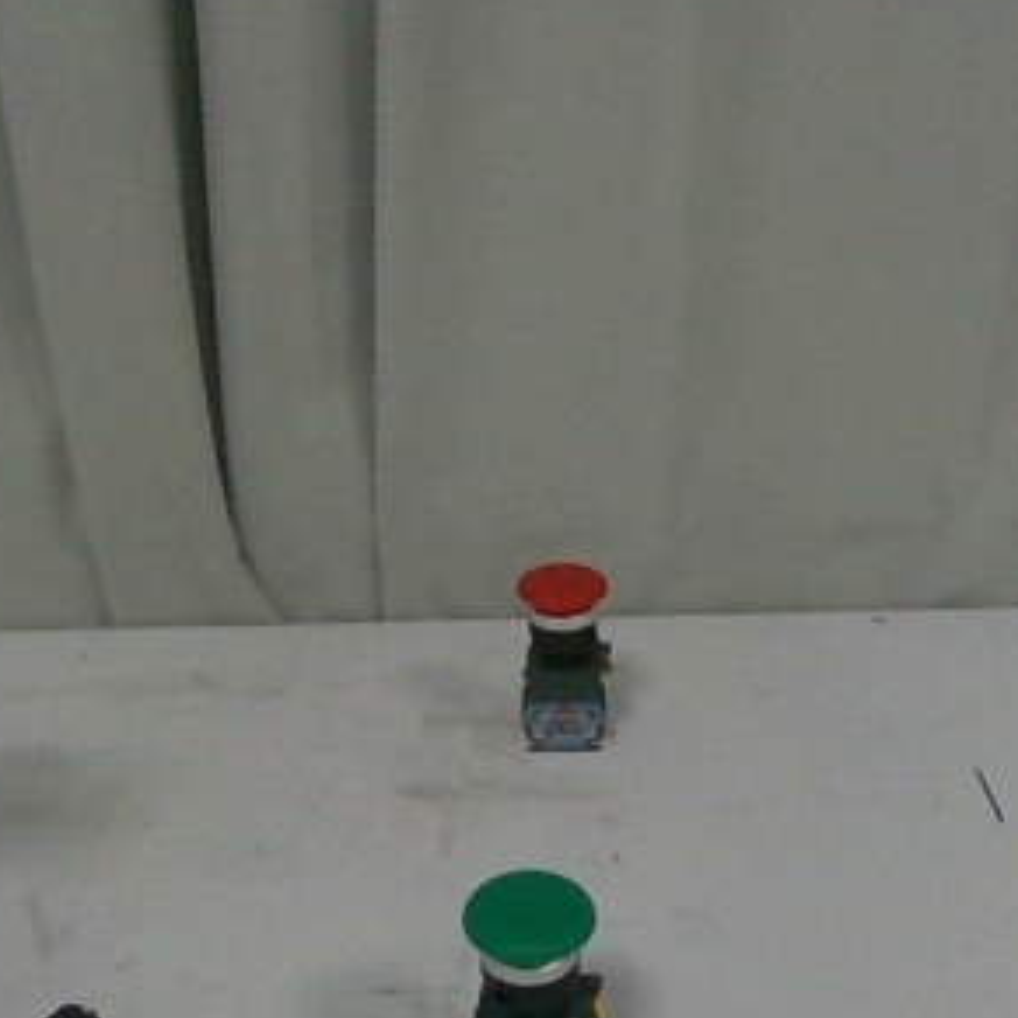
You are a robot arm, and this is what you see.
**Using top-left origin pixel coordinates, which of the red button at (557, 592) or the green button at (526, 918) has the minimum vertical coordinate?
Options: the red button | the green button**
the red button

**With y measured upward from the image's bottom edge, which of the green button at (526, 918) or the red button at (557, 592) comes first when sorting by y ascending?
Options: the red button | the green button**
the green button

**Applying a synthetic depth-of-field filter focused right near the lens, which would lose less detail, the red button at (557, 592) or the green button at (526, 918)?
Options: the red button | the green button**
the green button

